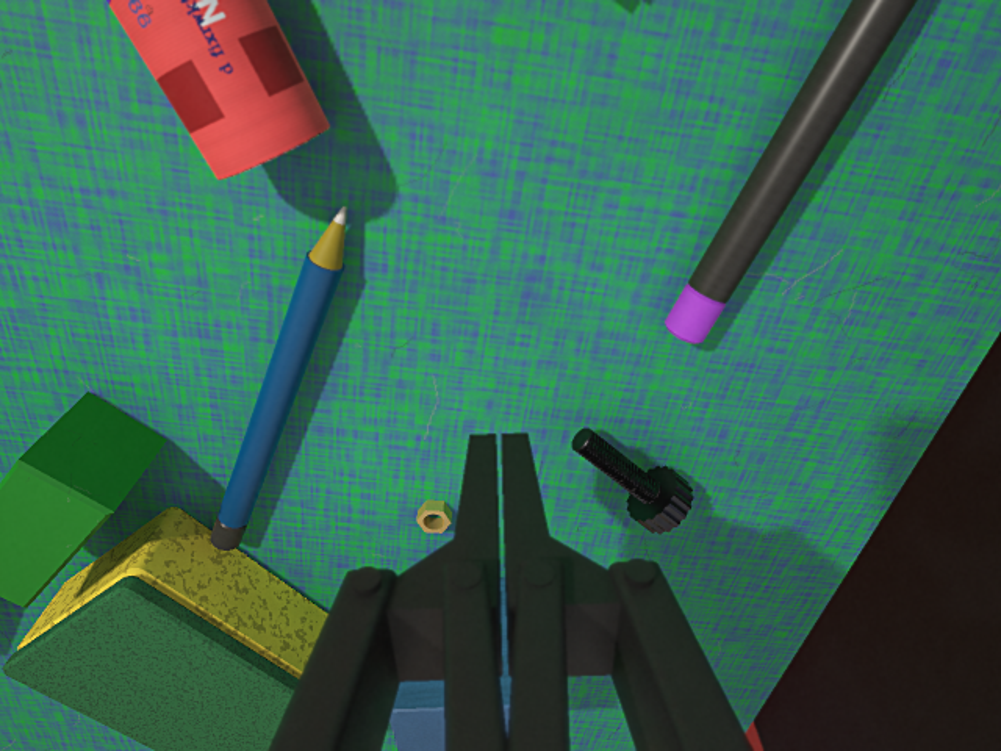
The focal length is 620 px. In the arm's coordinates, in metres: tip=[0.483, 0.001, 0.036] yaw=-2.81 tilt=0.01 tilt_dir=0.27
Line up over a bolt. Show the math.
Bolt: pixel (651, 492)
Where the gripper would land: (498, 357)
Offset right in the image ≈ 0.043 m
Offset up in the image ≈ -0.040 m
Image right, in the arm's axes = (cos(yaw), sin(yaw)) = (cos(-2.81), sin(-2.81)) = (-0.946, -0.326)
Image up, in the arm's axes = (-sin(yaw), cos(yaw)) = (0.326, -0.946)
Move = offset right * image right + offset up * image up = 0.043 * (-0.946, -0.326) + (-0.040) * (0.326, -0.946) = (-0.054, 0.024) m
Goal = tip + move = (0.483, 0.001) + (-0.054, 0.024) = (0.429, 0.025) m
Distance to move = sqrt((-0.054)^2 + 0.024^2) = 0.059 m
Lined up before moving (within 0.02 m)? 0.059 >= 0.02, so no
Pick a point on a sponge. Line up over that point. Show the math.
Sponge: pixel (174, 642)
Where the gripper would land: (498, 357)
Offset right in the image ≈ -0.098 m
Offset up in the image ≈ -0.075 m
Image right, in the arm's axes = (cos(yaw), sin(yaw)) = (cos(-2.81), sin(-2.81)) = (-0.946, -0.326)
Image up, in the arm's axes = (-sin(yaw), cos(yaw)) = (0.326, -0.946)
Move = offset right * image right + offset up * image up = -0.098 * (-0.946, -0.326) + (-0.075) * (0.326, -0.946) = (0.068, 0.103) m
Goal = tip + move = (0.483, 0.001) + (0.068, 0.103) = (0.551, 0.104) m
Distance to move = sqrt(0.068^2 + 0.103^2) = 0.123 m
Lined up before moving (within 0.02 m)? 0.123 >= 0.02, so no
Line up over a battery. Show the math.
Battery: pixel (226, 77)
Where the gripper would land: (498, 357)
Offset right in the image ≈ -0.049 m
Offset up in the image ≈ 0.074 m
Image right, in the arm's axes = (cos(yaw), sin(yaw)) = (cos(-2.81), sin(-2.81)) = (-0.946, -0.326)
Image up, in the arm's axes = (-sin(yaw), cos(yaw)) = (0.326, -0.946)
Move = offset right * image right + offset up * image up = -0.049 * (-0.946, -0.326) + 0.074 * (0.326, -0.946) = (0.070, -0.054) m
Goal = tip + move = (0.483, 0.001) + (0.070, -0.054) = (0.553, -0.053) m
Distance to move = sqrt(0.070^2 + (-0.054)^2) = 0.088 m
Lined up before moving (within 0.02 m)? 0.088 >= 0.02, so no
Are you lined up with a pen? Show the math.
Pen: pixel (282, 382)
Where the gripper would land: (498, 357)
Offset right in the image ≈ -0.059 m
Offset up in the image ≈ -0.001 m
Image right, in the arm's axes = (cos(yaw), sin(yaw)) = (cos(-2.81), sin(-2.81)) = (-0.946, -0.326)
Image up, in the arm's axes = (-sin(yaw), cos(yaw)) = (0.326, -0.946)
Move = offset right * image right + offset up * image up = -0.059 * (-0.946, -0.326) + (-0.001) * (0.326, -0.946) = (0.055, 0.020) m
Goal = tip + move = (0.483, 0.001) + (0.055, 0.020) = (0.538, 0.021) m
Distance to move = sqrt(0.055^2 + 0.020^2) = 0.059 m
Lined up (within 0.02 m)? 0.059 >= 0.02, so no
